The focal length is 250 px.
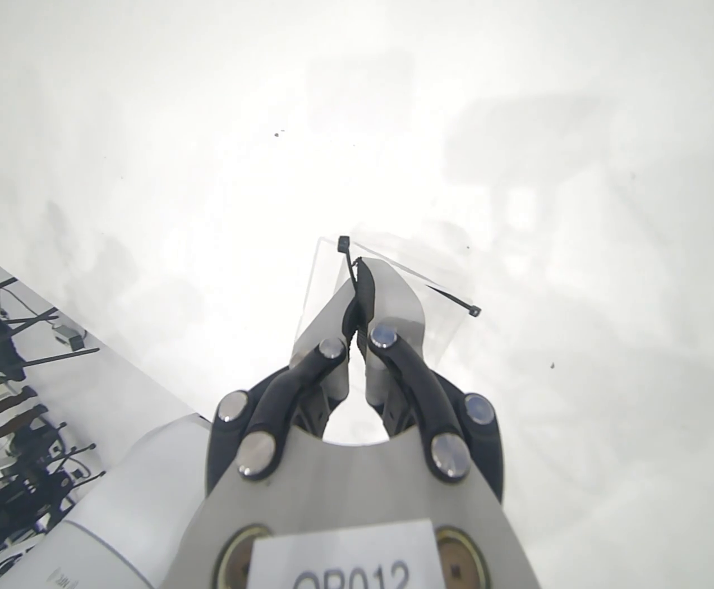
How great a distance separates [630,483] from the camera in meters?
0.160

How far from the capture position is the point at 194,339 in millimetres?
324

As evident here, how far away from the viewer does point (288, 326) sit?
249mm

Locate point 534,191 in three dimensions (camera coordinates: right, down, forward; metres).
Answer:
(0.098, -0.057, 0.125)

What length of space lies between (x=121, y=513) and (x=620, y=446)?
611mm

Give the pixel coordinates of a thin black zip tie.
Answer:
(345, 250)

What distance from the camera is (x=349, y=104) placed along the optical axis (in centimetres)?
14.5

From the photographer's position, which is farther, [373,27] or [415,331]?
[373,27]

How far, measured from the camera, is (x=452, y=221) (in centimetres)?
15.0

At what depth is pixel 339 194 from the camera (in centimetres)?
17.3

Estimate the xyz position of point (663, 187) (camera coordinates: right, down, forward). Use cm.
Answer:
(14.6, -5.1, 10.4)

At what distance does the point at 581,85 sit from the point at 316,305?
21.3 cm

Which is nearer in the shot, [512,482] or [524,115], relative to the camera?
[524,115]

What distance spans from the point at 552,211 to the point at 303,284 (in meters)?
0.183

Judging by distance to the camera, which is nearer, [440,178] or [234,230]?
[440,178]

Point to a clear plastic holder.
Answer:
[321,267]

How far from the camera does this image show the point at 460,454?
57 mm

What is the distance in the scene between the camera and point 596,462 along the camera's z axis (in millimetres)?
164

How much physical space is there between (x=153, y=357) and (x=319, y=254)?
0.330m
